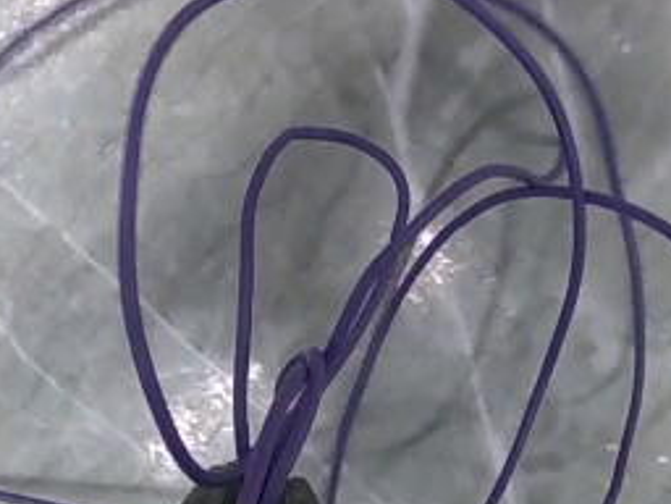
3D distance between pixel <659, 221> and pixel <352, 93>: 0.060 meters.
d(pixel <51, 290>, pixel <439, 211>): 0.072 meters.
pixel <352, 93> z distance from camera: 0.180 meters.
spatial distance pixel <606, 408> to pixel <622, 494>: 0.020 meters.
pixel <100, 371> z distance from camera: 0.190 meters.
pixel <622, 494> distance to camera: 0.204 meters.
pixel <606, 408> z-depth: 0.198 meters.
